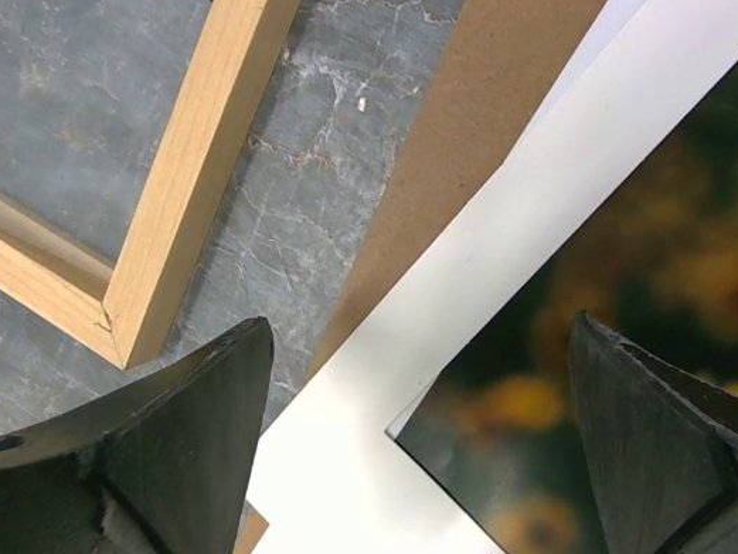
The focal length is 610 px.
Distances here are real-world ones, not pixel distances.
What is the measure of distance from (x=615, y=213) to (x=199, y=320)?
127 mm

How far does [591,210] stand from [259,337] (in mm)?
85

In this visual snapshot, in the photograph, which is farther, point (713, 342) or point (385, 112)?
point (385, 112)

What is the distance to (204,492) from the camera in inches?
4.22

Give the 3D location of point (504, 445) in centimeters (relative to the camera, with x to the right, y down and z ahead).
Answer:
(3.7, 4.5, 16.3)

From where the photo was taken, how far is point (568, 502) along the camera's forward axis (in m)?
0.158

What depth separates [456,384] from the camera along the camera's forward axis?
0.166 m

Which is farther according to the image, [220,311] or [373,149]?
[220,311]

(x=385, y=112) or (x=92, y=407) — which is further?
(x=385, y=112)

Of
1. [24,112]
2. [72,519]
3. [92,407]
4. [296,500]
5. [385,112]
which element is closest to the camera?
[72,519]

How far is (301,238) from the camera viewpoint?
7.09 inches

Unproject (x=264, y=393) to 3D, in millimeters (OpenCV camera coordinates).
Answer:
(-24, 27, 144)

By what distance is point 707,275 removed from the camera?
0.140 meters

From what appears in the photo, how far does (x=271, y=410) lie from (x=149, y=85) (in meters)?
0.106

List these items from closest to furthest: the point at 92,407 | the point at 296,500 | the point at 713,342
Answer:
the point at 92,407, the point at 713,342, the point at 296,500

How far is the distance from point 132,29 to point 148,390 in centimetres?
13.7

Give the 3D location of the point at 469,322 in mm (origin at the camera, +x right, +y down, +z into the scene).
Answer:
(27, 12, 162)

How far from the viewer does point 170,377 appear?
0.348 ft

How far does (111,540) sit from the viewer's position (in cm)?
7.7

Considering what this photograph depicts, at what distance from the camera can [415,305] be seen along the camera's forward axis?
0.167 meters

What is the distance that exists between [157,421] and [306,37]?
4.78 inches

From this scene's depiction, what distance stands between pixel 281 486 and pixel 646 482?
4.84 inches

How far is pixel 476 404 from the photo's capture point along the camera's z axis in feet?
0.539
